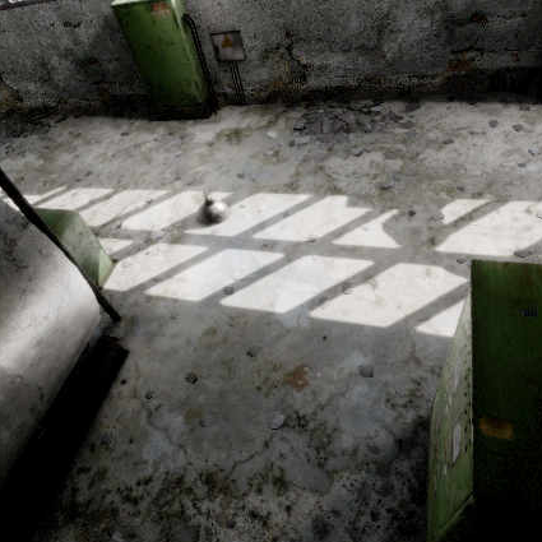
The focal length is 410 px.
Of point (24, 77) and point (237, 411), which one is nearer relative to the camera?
point (237, 411)

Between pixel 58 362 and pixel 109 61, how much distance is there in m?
8.07

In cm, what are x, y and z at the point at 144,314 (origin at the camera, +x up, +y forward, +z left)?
(-65, 594, 189)

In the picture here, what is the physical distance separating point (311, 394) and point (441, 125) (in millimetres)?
5544

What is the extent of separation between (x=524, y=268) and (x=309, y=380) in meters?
2.91

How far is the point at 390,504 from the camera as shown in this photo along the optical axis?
155 inches

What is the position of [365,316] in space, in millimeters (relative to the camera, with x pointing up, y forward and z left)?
(-590, 5306, -1185)

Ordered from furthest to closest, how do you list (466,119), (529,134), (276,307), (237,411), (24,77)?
1. (24,77)
2. (466,119)
3. (529,134)
4. (276,307)
5. (237,411)

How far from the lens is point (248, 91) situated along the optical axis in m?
9.09

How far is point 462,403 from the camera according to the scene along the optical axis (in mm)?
2516

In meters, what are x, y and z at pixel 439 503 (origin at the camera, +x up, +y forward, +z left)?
(-1.66, 2.99, -1.19)

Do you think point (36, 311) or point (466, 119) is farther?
point (466, 119)

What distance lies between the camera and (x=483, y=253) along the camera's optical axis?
564 centimetres

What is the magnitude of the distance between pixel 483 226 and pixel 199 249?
13.8 feet

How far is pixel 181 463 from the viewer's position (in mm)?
4476

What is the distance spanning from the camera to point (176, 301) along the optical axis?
5.99 meters

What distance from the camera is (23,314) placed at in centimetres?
347

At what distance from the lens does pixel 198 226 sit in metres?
6.99

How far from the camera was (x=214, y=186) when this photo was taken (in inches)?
300

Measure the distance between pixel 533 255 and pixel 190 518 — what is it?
17.0 ft

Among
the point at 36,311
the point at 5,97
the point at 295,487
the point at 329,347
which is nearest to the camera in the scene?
the point at 36,311

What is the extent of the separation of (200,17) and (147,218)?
424cm

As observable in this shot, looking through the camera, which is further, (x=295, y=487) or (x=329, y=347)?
(x=329, y=347)
